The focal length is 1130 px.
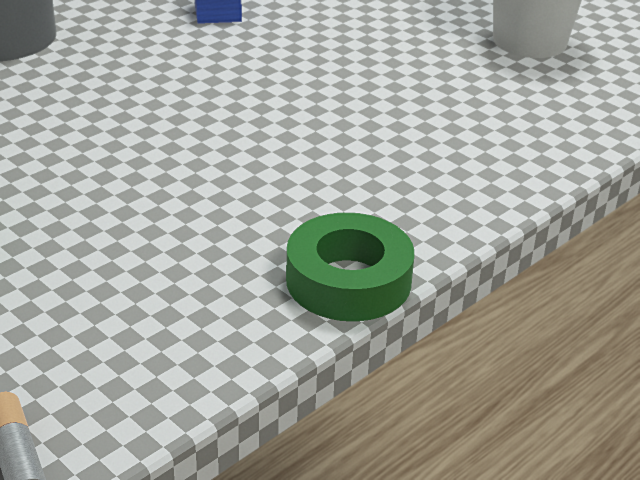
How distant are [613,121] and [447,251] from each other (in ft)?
0.569

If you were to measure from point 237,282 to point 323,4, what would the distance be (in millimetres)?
317

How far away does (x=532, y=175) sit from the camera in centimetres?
61.8

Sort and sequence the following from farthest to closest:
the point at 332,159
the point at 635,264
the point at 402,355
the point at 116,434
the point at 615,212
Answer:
the point at 615,212 > the point at 635,264 > the point at 402,355 > the point at 332,159 > the point at 116,434

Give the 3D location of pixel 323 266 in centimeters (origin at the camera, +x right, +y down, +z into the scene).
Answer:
(0.2, 1.2, 51.5)

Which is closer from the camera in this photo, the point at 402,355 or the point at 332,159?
the point at 332,159

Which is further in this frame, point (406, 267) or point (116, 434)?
point (406, 267)

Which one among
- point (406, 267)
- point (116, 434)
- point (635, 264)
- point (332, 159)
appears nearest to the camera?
point (116, 434)

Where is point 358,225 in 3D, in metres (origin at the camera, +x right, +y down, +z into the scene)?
(0.019, -0.007, 0.542)

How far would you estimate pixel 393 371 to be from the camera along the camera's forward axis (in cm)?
171.9

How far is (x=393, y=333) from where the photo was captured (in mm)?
526

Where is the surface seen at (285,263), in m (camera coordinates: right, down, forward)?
(-0.017, 0.011, 0.547)

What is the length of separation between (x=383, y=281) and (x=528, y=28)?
0.281 m

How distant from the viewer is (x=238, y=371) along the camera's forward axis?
485mm

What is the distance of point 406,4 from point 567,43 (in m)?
0.120

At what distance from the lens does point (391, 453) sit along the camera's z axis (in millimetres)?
1583

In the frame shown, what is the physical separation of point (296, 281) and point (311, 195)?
90mm

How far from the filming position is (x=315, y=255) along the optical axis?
1.711 feet

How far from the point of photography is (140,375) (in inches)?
18.93

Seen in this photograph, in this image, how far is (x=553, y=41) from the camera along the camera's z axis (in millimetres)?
726

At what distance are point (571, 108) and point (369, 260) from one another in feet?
0.674

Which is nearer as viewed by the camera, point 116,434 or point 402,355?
point 116,434

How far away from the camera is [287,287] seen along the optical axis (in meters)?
0.531
